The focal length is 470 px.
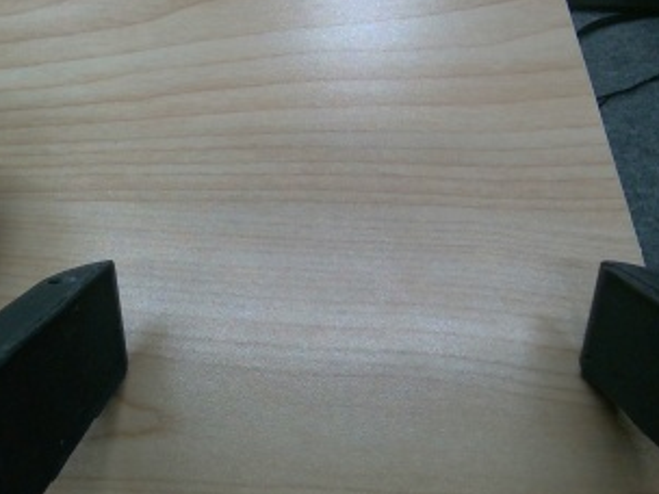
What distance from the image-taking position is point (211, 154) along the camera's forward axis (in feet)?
0.392

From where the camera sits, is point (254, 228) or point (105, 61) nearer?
point (254, 228)

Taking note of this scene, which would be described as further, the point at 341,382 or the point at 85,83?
the point at 85,83

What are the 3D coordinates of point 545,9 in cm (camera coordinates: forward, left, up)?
(14.7, -6.7, 7.3)

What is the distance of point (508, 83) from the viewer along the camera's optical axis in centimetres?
13.3

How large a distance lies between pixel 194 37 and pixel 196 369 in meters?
0.098

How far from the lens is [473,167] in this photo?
12.0cm

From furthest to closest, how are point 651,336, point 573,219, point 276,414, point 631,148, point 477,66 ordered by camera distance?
1. point 631,148
2. point 477,66
3. point 573,219
4. point 276,414
5. point 651,336

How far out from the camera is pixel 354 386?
0.311 ft

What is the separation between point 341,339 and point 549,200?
0.203 feet

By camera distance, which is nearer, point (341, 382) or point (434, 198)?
point (341, 382)

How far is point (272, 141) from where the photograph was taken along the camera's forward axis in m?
0.122

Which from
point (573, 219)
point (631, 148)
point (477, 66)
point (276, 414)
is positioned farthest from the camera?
point (631, 148)

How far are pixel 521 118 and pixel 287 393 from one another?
0.307 feet

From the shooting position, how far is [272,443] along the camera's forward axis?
0.295 ft

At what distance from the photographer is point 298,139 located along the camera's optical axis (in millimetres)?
122

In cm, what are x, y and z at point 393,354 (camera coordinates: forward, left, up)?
(9.8, -1.3, -2.2)

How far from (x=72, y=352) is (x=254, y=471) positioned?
0.040 meters

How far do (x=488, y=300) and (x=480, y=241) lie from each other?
1.4cm

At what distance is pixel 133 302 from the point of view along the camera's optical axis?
0.333ft

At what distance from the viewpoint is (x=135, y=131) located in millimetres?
122

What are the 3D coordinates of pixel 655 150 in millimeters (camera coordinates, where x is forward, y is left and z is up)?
(942, -640, 189)

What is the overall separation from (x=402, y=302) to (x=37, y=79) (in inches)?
4.65
